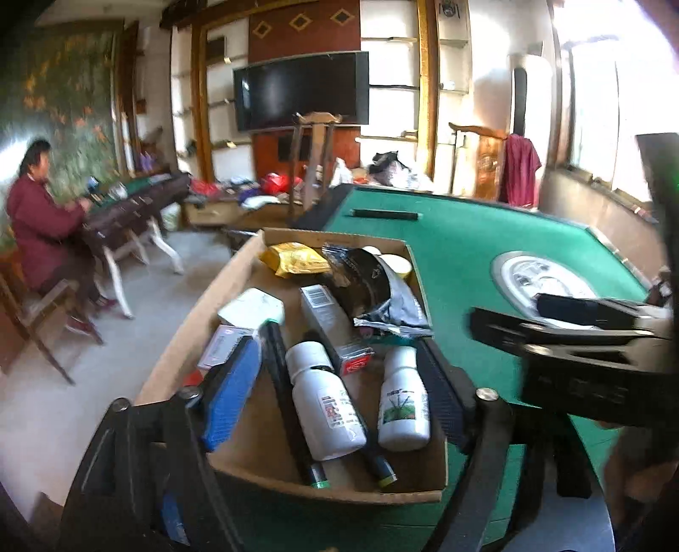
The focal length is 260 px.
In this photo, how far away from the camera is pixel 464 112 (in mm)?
1669

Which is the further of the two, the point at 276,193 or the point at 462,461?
the point at 276,193

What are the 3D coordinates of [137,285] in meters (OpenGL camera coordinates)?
(-1.535, -0.052, -1.608)

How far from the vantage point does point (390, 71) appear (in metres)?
1.661

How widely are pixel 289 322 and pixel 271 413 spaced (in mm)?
101

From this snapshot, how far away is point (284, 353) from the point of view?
0.662ft

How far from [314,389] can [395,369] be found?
0.063m

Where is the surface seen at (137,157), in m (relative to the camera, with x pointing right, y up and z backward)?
(-2.305, 1.411, -2.150)

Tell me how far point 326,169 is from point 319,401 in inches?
50.55

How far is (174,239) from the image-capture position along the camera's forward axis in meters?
2.283

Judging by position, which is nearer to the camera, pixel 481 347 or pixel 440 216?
pixel 481 347

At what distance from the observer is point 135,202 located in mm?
1095

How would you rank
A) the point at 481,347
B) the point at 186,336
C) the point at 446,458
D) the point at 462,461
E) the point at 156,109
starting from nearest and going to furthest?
the point at 446,458 < the point at 462,461 < the point at 186,336 < the point at 481,347 < the point at 156,109

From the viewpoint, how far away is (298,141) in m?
0.879

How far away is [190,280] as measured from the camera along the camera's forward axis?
5.476 feet

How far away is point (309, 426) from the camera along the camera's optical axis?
0.470 ft

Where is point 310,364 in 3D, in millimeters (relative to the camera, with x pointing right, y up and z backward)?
(-18, -60, -178)

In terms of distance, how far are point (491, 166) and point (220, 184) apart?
2.480 m

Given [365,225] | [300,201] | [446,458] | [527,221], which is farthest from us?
[300,201]

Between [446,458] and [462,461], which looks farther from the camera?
[462,461]

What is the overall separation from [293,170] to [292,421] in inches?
37.49

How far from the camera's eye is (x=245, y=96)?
6.131 ft

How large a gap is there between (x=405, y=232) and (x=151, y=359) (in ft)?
4.420
